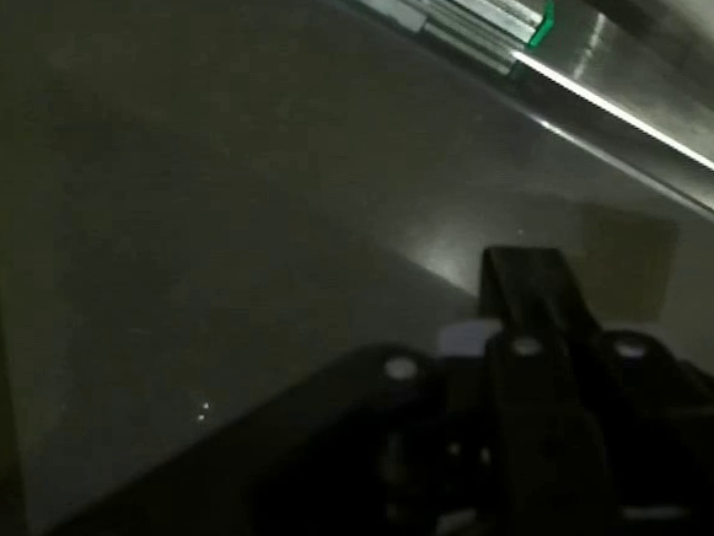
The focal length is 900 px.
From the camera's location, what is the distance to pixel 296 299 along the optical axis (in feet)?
0.848

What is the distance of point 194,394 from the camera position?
28.3 cm

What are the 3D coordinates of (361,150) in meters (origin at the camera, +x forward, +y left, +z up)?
(0.232, -0.001, 0.030)

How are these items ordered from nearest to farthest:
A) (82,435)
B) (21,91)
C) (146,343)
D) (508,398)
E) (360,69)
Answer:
1. (508,398)
2. (360,69)
3. (21,91)
4. (146,343)
5. (82,435)

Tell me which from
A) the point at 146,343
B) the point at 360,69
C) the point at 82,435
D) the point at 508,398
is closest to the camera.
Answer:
the point at 508,398

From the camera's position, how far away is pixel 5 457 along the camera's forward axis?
31.1 centimetres

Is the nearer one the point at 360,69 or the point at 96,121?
the point at 360,69

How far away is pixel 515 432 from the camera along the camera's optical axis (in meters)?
0.101

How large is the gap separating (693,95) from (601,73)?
2.53 inches

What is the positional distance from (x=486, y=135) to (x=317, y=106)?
0.043m

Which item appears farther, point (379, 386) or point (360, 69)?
point (360, 69)

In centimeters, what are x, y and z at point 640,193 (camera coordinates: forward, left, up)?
(22.3, -7.1, 1.9)

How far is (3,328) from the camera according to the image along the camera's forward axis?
0.284 meters

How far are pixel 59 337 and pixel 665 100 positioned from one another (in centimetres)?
19.7

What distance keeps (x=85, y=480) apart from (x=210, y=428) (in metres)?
0.054

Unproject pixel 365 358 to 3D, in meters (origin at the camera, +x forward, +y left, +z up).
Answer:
(0.123, -0.001, -0.012)

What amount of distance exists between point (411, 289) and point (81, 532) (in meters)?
0.165

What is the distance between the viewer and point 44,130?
0.246 m

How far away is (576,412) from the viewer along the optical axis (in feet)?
0.346

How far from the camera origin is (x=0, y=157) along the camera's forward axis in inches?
9.97

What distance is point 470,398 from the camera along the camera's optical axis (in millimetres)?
125

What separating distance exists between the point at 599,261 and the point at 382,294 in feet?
0.195

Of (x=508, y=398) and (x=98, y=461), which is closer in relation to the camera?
(x=508, y=398)
